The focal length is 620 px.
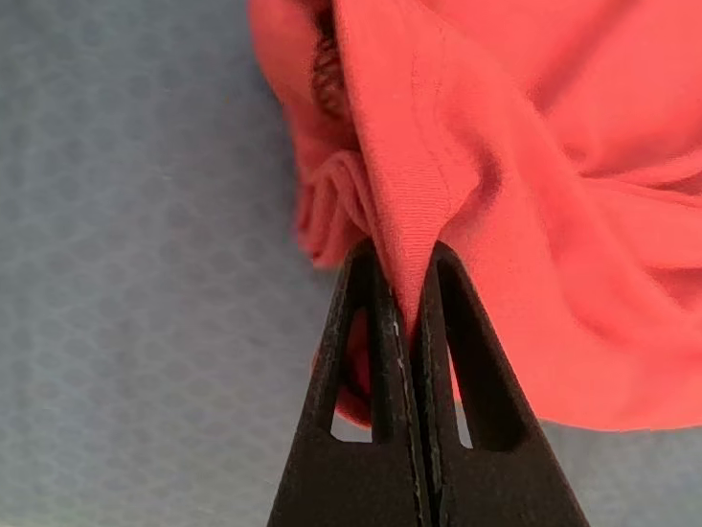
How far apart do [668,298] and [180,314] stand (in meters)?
0.141

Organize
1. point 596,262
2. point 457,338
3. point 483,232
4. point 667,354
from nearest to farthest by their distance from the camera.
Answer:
point 457,338, point 483,232, point 596,262, point 667,354

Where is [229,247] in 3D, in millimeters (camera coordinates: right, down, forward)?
(-30, -4, 155)

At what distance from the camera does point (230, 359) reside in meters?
0.164

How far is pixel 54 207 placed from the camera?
148mm

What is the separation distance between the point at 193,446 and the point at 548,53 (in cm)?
14.3

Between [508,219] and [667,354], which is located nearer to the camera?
[508,219]

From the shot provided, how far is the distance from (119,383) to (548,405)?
0.392ft

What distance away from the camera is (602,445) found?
0.727 ft

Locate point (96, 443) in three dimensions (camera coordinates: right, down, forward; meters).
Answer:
(-0.070, 0.049, 0.170)

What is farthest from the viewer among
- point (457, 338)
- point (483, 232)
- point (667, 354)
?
point (667, 354)

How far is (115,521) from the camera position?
0.188 metres

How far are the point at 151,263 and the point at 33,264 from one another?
0.029 meters

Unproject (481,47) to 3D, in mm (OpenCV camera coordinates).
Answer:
(33, -54, 158)

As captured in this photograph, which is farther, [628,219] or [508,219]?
[628,219]

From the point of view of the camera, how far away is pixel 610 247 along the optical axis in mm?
171

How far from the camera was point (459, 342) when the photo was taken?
4.11 inches

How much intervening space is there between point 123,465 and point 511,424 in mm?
128

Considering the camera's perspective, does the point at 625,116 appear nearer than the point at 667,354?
Yes

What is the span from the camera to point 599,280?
17.6 cm

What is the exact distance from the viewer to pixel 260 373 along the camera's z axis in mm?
168

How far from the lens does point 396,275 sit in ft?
0.353

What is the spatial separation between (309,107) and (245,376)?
75mm
